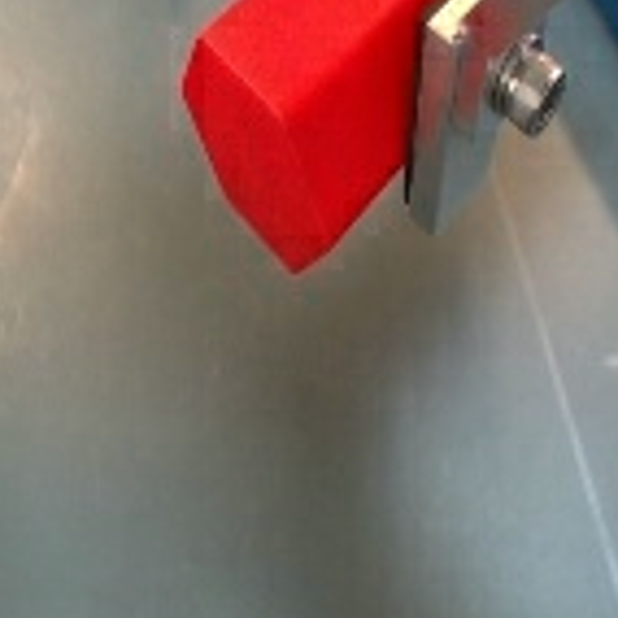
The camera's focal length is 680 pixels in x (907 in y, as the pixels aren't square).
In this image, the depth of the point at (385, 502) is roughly 19.9 cm.
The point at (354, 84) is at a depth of 12.0 cm.
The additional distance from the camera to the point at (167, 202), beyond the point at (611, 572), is 5.1 cm.
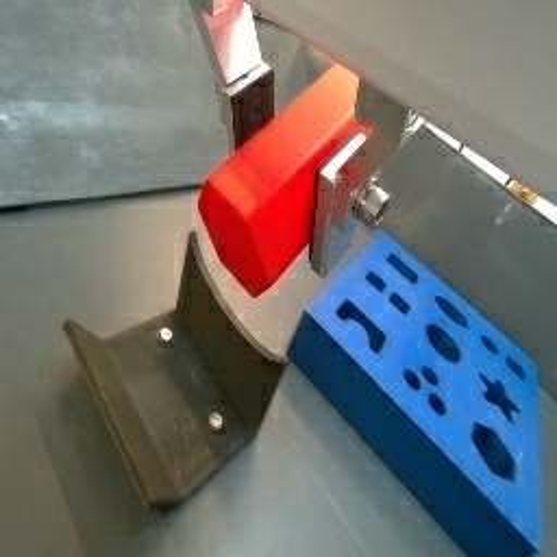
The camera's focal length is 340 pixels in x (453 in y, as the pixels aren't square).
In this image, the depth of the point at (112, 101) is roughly 40.2 cm.
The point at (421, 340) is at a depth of 36.2 cm.
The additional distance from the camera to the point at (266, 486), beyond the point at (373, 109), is 15.9 cm.
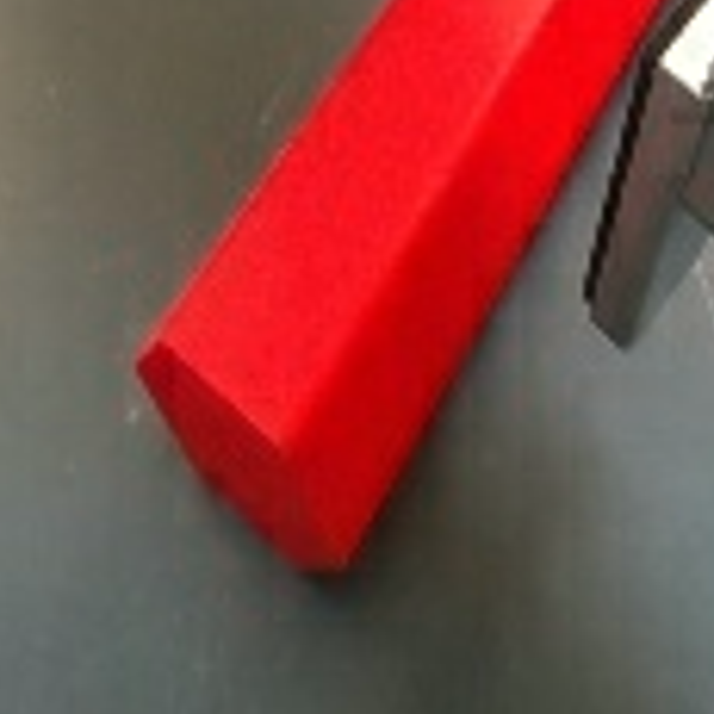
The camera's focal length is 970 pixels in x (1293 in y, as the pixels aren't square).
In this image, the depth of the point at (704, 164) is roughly 11.7 cm.
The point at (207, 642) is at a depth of 15.6 cm.
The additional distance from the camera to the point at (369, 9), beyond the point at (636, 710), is 4.9 cm.
